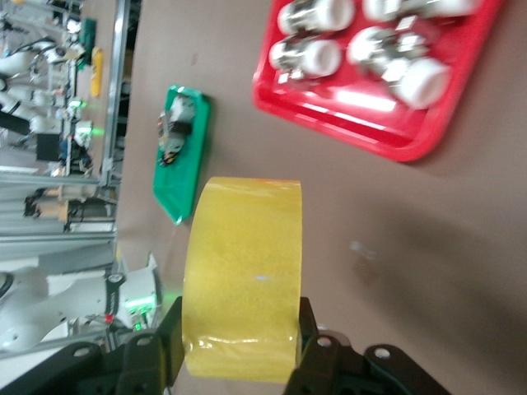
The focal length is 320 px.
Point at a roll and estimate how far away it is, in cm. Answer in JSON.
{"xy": [244, 255], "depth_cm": 14.0}
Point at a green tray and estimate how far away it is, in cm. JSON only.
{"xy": [176, 178], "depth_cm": 90.2}
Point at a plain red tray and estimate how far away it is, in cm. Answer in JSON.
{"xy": [347, 106], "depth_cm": 40.0}
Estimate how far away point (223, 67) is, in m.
0.689
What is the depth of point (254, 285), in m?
0.136
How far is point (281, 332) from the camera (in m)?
0.134
